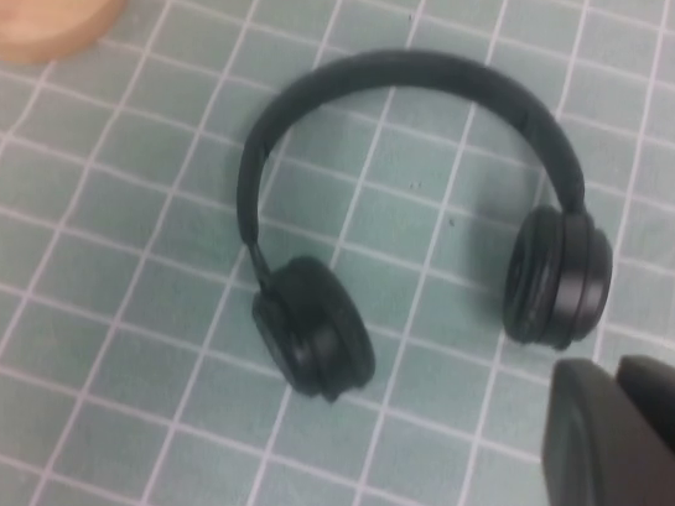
Say the depth of the headphones at <312, 329>. [cm] 32.9 centimeters
What distance is the spot at <668, 400> from the camera at in cm? 9.8 centimeters
What is the depth value of the spot at <10, 411> in cm? 36.4 centimeters
How far off is the spot at <617, 505> from whoever took this picture in cm? 7.1 centimeters
Which of the spot at <565, 426> or the spot at <50, 381> is the shorter distance from the camera? the spot at <565, 426>
What depth would a depth sensor at the camera report for the spot at <15, 180> in cm? 41.0 centimeters
Please estimate how far the headphones at <312, 329> lies from the spot at <565, 426>. [cm] 23.4 centimeters
